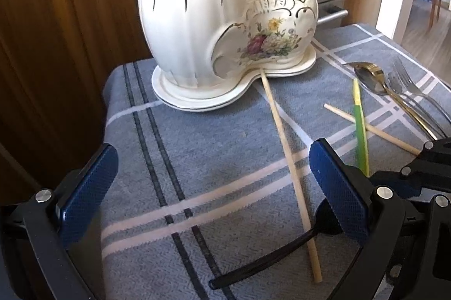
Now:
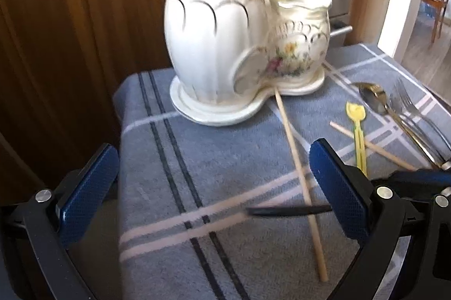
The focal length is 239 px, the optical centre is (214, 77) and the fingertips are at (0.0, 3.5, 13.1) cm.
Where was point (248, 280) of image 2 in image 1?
[235, 279]
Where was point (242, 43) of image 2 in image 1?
[217, 19]
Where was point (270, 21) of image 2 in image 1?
out of view
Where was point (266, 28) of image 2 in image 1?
[243, 2]
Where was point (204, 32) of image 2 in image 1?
[175, 10]
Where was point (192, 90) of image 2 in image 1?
[171, 74]
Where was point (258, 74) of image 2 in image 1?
[240, 53]
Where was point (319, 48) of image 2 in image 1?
[306, 24]
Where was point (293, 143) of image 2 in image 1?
[280, 127]
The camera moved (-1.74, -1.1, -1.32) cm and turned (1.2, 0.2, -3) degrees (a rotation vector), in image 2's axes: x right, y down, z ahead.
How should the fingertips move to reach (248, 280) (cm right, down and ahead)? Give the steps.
In image 1: (235, 279)
Lens distortion: too large to triangulate
Depth ≈ 11.8 cm
Right of the camera ≈ 2.3 cm
Down from the camera ≈ 13.9 cm
From the fingertips = (right, down, depth) - fingertips = (2.3, 13.9, 11.8) - (0.0, 3.5, 13.1) = (2.3, 10.4, -1.3) cm
If I closed now, would that point be between the fingertips? no
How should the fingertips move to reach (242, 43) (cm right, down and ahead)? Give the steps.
In image 1: (217, 19)
Lens distortion: small
Corrected for the turn = (217, 19) rotated by (-1.2, -0.2, 3) degrees = (219, 24)
Shift in x = 219 - 242 = -23 px
Pixels from centre = 219 - 214 = 5 px
Depth = (focal length · move right - pixels from centre · move ahead) / shift = (239 · (-1.74) - 5 · (-1.32)) / (-23) = (-415.86 - (-6.6)) / (-23) = -409.26 / (-23) = 17.8 cm
Right of the camera = (x - centre x) · depth / focal length = (242 - 214) · 17.8 / 239 = 2.1 cm
Down from the camera = (y - centre y) · depth / focal length = (43 - 77) · 17.8 / 239 = -2.5 cm
From the fingertips = (right, down, depth) - fingertips = (2.1, -2.5, 17.8) - (0.0, 3.5, 13.1) = (2.1, -6.0, 4.7) cm
If I closed now, would that point be between the fingertips? no
